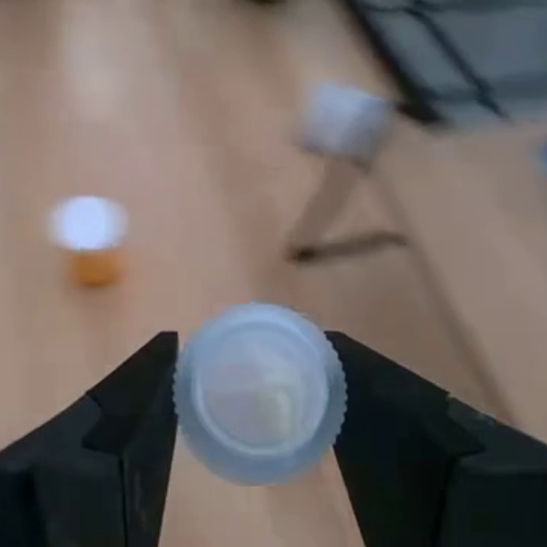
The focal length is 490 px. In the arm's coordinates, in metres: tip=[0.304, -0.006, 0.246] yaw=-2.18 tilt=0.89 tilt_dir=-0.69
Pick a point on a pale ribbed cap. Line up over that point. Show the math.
Pale ribbed cap: at (262, 391)
Where the gripper would land: (249, 353)
Error right in the image ≈ -0.001 m
Error up in the image ≈ -0.012 m
Image right, in the arm's axes = (cos(yaw), sin(yaw)) = (cos(-2.18), sin(-2.18)) = (-0.572, -0.820)
Image up, in the arm's axes = (-sin(yaw), cos(yaw)) = (0.820, -0.572)
Move = error right × image right + error up × image up = -0.001 × (-0.572, -0.820) + (-0.012) × (0.820, -0.572) = (-0.009, 0.008) m
New position = tip + move = (0.304, -0.006) + (-0.009, 0.008) = (0.295, 0.002) m
Distance to move = √((-0.009)² + 0.008²) = 0.012 m
Lined up before the move (within 0.02 m)? 0.012 < 0.02, so yes
